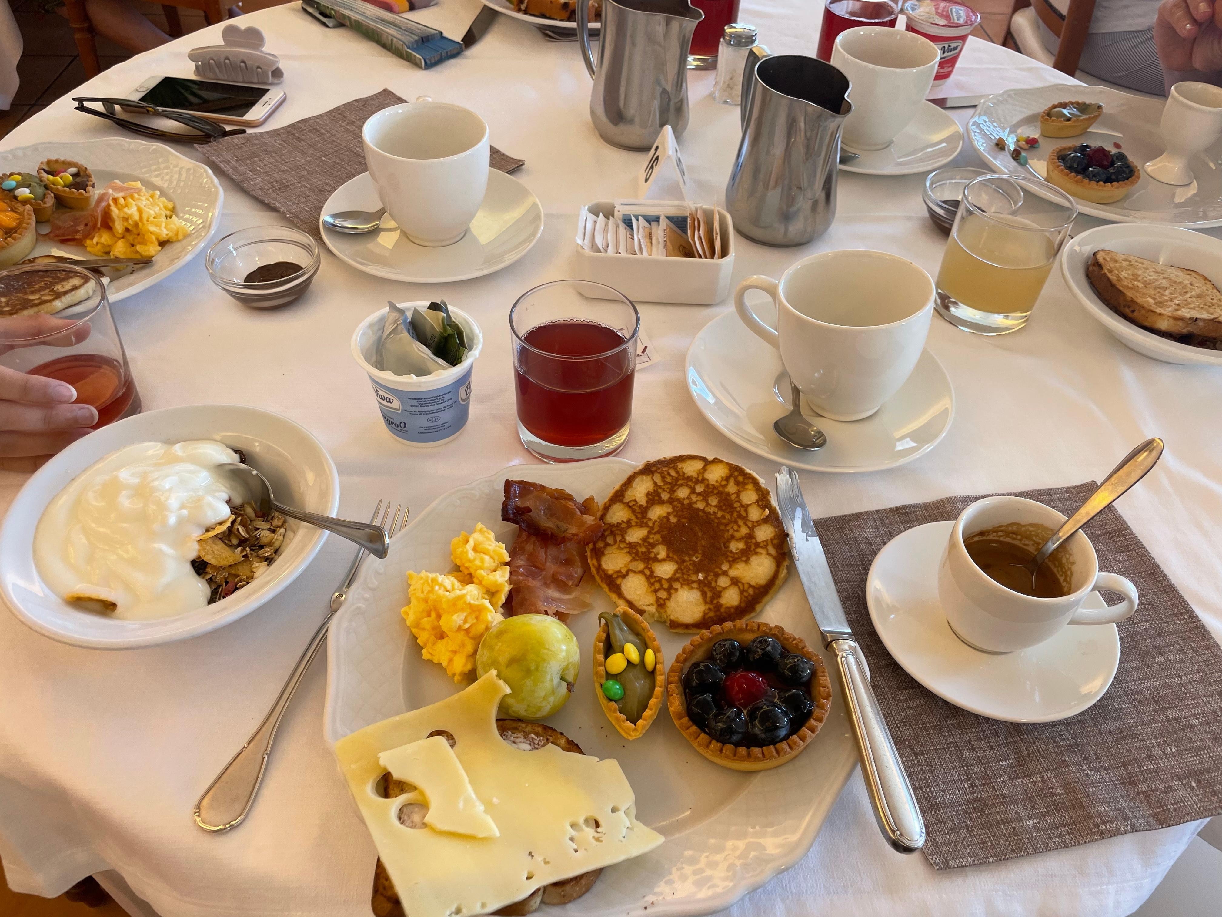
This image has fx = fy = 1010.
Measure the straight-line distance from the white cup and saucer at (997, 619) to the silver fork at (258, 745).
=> 0.341 m
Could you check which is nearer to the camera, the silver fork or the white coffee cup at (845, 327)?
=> the silver fork
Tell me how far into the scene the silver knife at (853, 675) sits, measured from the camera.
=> 0.466 m
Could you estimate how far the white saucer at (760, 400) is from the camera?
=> 0.623 m
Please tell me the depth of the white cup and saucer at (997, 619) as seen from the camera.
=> 0.466 m
